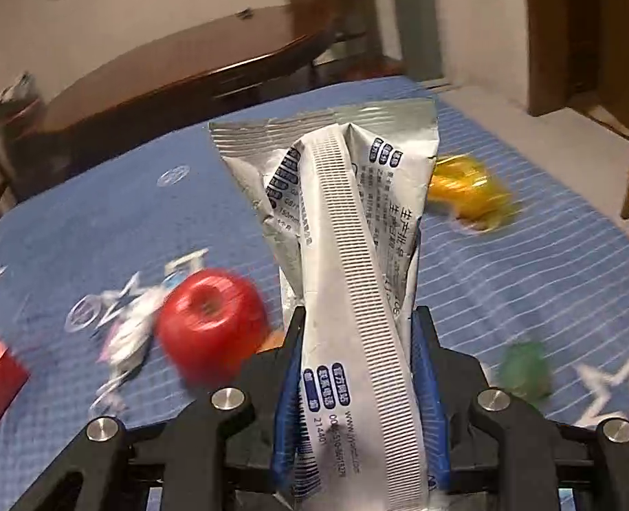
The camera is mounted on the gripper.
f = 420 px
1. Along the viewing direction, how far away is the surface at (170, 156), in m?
0.592 m
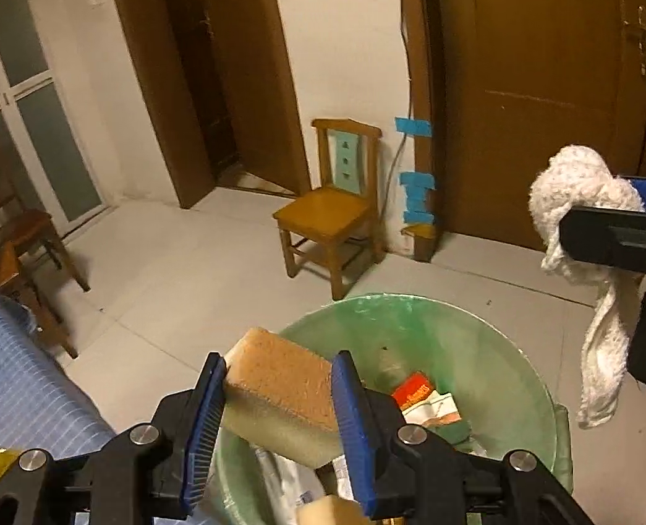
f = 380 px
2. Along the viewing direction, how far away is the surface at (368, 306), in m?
0.321 m
